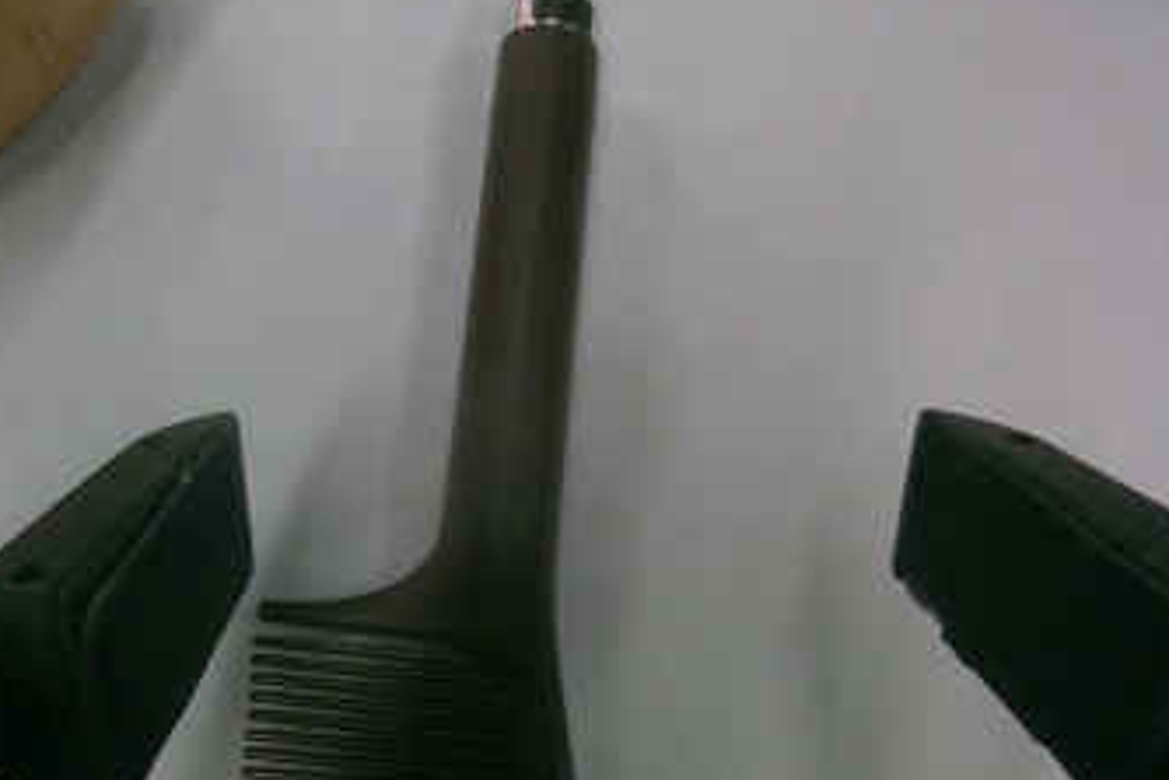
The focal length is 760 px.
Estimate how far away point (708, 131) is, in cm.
15.7
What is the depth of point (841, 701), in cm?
13.1
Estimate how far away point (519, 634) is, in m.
0.114
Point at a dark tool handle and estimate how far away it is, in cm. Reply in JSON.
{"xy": [502, 508], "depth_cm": 11.7}
